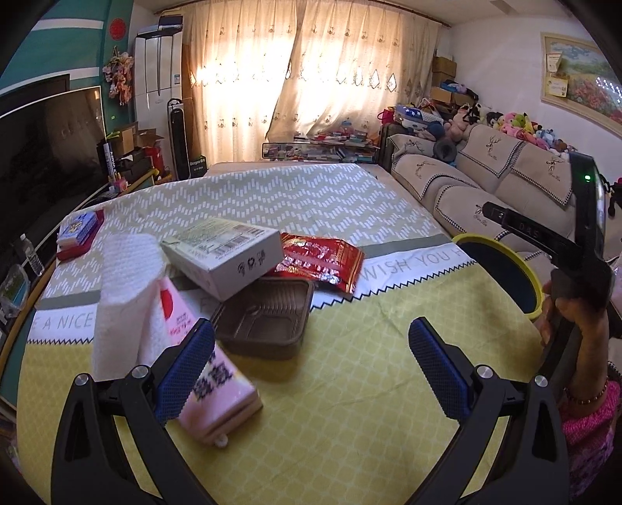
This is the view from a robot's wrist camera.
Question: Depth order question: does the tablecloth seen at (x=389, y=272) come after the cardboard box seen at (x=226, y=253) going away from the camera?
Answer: Yes

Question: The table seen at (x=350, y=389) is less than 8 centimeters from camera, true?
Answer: No

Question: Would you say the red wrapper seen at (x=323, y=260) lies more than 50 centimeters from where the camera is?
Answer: No

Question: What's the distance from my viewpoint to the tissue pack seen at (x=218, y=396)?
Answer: 10.8 centimeters

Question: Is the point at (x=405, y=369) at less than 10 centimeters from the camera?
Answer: No

